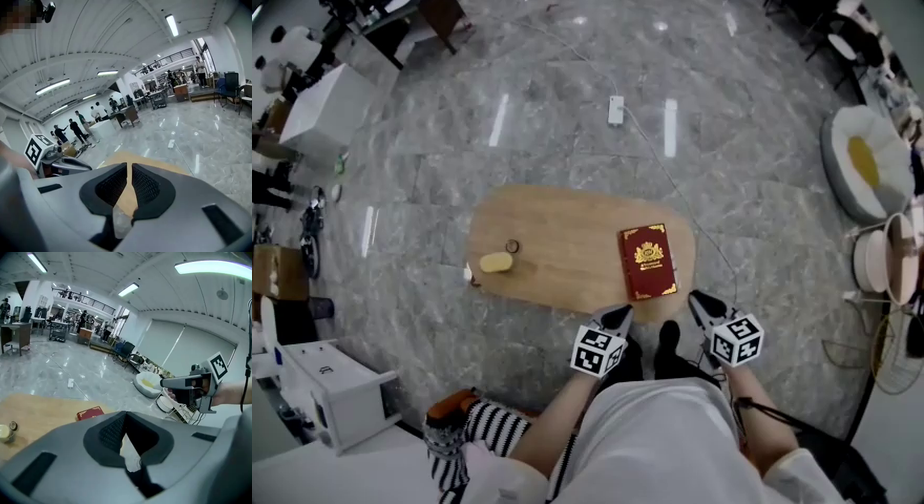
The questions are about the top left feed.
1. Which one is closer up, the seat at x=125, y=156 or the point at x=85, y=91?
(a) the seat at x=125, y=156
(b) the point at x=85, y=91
(a)
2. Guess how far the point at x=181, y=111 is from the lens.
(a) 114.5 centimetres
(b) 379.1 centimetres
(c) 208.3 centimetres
(c)
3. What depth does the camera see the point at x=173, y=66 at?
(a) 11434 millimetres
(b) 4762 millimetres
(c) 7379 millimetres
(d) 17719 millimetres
(b)
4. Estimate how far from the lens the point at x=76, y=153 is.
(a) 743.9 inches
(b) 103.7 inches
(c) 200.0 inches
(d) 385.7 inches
(b)
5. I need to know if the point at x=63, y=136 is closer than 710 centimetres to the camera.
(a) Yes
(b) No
(a)
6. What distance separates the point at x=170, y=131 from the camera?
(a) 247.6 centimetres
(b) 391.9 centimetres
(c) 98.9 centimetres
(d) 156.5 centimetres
(d)
